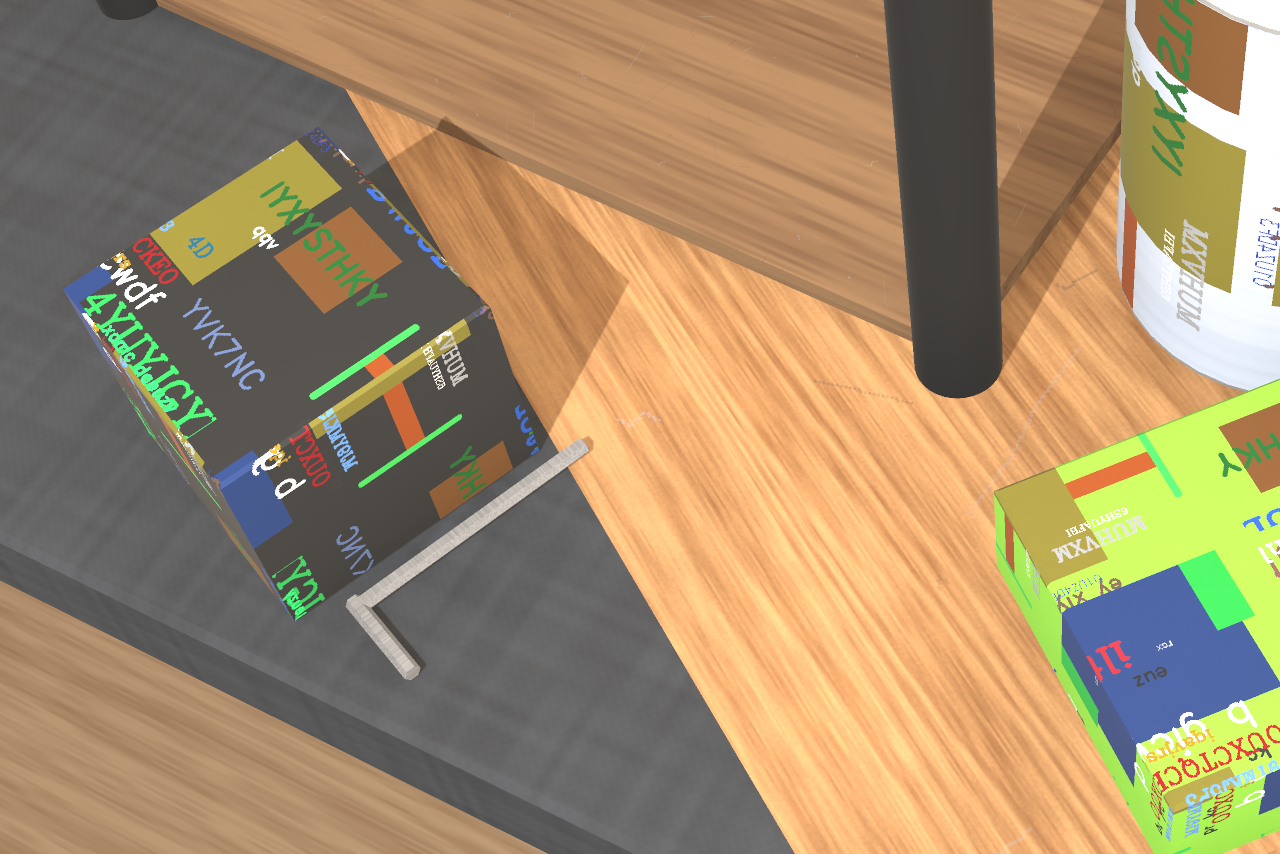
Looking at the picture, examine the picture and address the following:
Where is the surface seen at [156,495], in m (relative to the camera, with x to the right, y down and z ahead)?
(-0.104, 0.015, 0.476)

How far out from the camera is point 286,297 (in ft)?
1.426

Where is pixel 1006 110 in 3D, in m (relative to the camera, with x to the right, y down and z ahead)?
(0.081, -0.070, 0.494)

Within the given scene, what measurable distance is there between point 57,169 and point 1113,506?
27.3 cm

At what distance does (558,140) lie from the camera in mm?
509

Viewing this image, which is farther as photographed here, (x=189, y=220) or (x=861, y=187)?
(x=861, y=187)

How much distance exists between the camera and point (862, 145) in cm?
49.4

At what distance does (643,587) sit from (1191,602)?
0.110 metres

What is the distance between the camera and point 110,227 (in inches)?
20.57

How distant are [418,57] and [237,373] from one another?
0.133 meters

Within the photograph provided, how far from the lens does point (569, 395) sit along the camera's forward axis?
1.557 feet

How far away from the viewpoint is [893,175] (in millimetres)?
488

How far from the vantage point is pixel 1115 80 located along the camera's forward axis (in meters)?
0.494

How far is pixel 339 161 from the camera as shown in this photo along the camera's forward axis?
0.453 metres

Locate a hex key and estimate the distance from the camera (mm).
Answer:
(441, 549), 454 mm

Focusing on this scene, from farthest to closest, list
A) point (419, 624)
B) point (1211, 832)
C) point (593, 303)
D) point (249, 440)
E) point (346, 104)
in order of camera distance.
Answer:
point (346, 104), point (593, 303), point (419, 624), point (249, 440), point (1211, 832)

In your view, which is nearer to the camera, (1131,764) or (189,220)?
(1131,764)

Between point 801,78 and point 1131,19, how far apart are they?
0.119m
